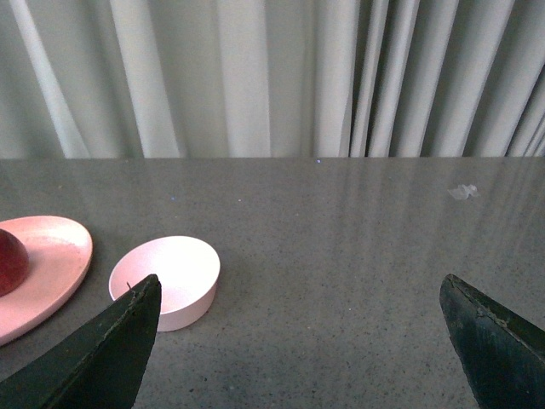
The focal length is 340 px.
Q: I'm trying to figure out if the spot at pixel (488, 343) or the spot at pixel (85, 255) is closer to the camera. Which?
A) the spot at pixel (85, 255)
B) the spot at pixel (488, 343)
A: B)
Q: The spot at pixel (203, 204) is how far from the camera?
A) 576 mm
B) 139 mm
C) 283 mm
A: A)
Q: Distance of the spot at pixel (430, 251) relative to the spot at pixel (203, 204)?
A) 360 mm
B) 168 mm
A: A)
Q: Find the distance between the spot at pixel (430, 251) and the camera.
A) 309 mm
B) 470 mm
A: B)
